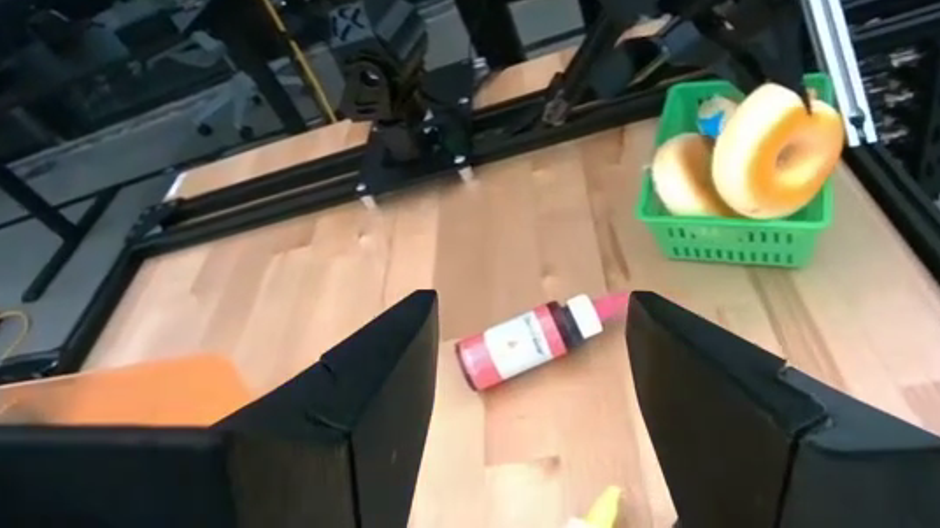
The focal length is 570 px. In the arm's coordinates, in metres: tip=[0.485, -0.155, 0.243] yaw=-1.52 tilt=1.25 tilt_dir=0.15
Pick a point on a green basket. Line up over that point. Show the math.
Green basket: at (746, 228)
Where the gripper would land: below the picture
Error right in the picture ≈ 0.105 m
Error up in the picture ≈ 0.204 m
Picture right, in the arm's axes = (cos(yaw), sin(yaw)) = (cos(-1.52), sin(-1.52)) = (0.051, -0.999)
Picture up, in the arm's axes = (-sin(yaw), cos(yaw)) = (0.999, 0.051)
Move = error right × picture right + error up × picture up = 0.105 × (0.051, -0.999) + 0.204 × (0.999, 0.051) = (0.209, -0.094) m
New position = tip + move = (0.485, -0.155) + (0.209, -0.094) = (0.694, -0.249) m
Distance to move = √(0.209² + (-0.094)²) = 0.229 m
Lined up before the move (within 0.02 m)? 0.229 ≥ 0.02, so no
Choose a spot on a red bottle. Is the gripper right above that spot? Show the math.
Red bottle: at (525, 342)
Where the gripper would land: below the picture
Error right in the picture ≈ -0.048 m
Error up in the picture ≈ 0.164 m
Picture right, in the arm's axes = (cos(yaw), sin(yaw)) = (cos(-1.52), sin(-1.52)) = (0.051, -0.999)
Picture up, in the arm's axes = (-sin(yaw), cos(yaw)) = (0.999, 0.051)
Move = error right × picture right + error up × picture up = -0.048 × (0.051, -0.999) + 0.164 × (0.999, 0.051) = (0.161, 0.056) m
New position = tip + move = (0.485, -0.155) + (0.161, 0.056) = (0.646, -0.099) m
Distance to move = √(0.161² + 0.056²) = 0.170 m
Lined up (within 0.02 m)? 0.170 ≥ 0.02, so no
